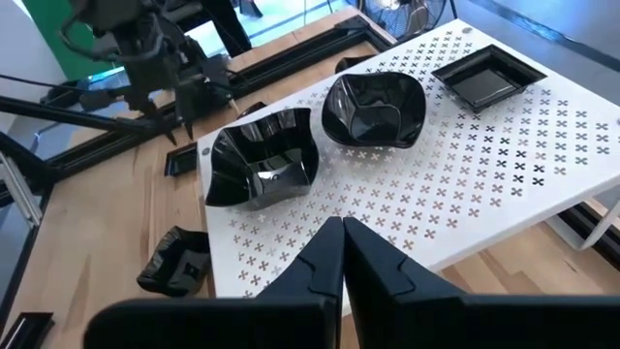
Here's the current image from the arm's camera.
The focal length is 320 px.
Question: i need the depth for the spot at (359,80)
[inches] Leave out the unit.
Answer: 11.1

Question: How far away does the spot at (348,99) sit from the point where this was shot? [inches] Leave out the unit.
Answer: 10.9

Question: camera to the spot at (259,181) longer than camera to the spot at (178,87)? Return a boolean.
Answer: false

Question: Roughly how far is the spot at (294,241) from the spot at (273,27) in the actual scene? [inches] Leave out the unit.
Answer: 113.4

